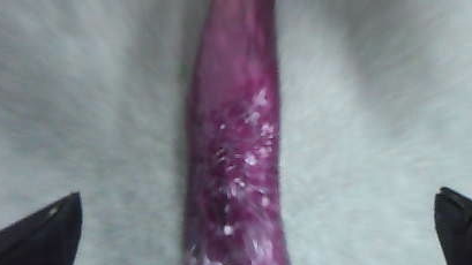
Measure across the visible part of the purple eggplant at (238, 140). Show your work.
Real size ≈ 3.1 cm
Edge pixels: (189, 143), (279, 138)
Size in the image = sqrt((279 - 189)^2 + (143 - 138)^2) = 90 px
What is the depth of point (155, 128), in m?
0.200
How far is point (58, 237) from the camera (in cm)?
11.6
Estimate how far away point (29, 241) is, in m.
0.105
